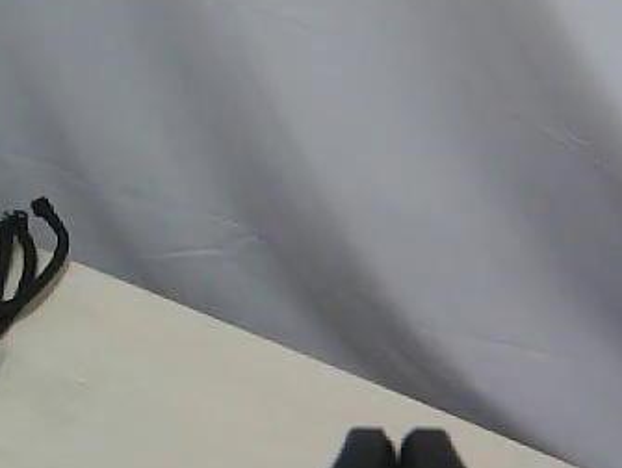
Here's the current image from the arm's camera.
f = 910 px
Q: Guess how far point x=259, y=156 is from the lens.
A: I'd estimate 86.7 cm.
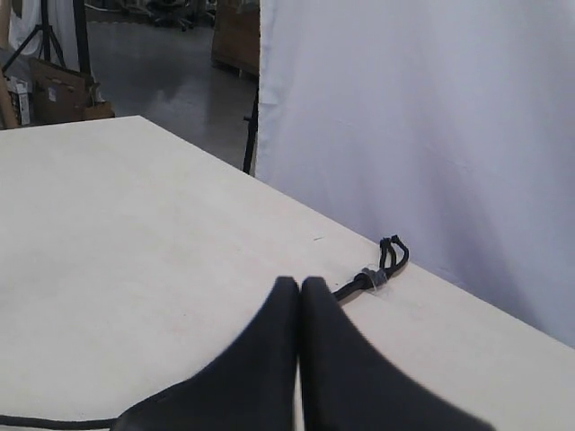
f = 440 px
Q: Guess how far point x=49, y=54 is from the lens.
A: I'd estimate 322.4 cm.
